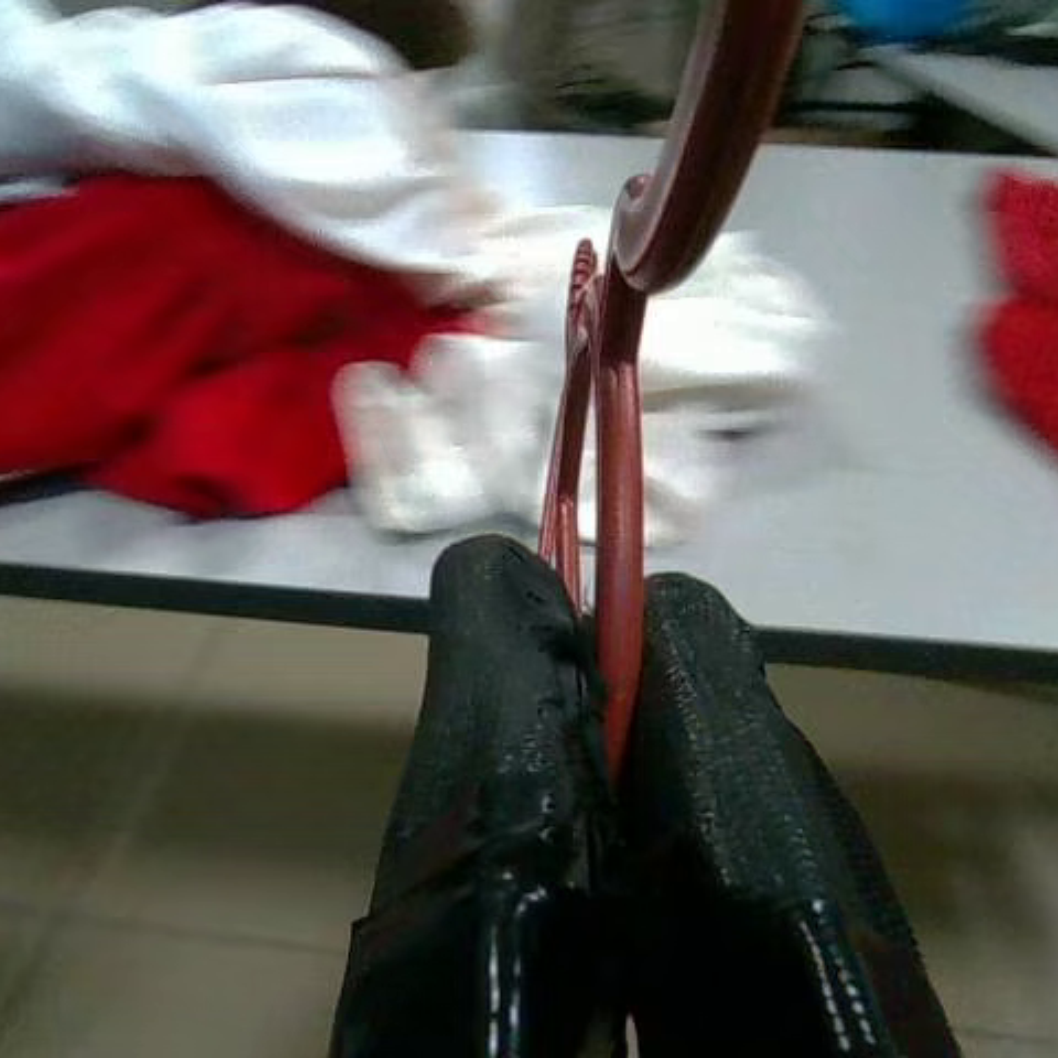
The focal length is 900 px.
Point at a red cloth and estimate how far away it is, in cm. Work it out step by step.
Pixel: (131, 331)
Opposite edges: (125, 492), (177, 179)
Size in pixels = √((177 - 125)² + (492 - 179)²) = 317 px
True size ≈ 11.9 cm
Depth = focal length · true size / size in pixels = 900 · 11.9 / 317 = 33.8 cm
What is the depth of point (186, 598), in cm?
30.4
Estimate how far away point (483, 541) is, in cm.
8.4
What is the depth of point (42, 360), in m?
0.313
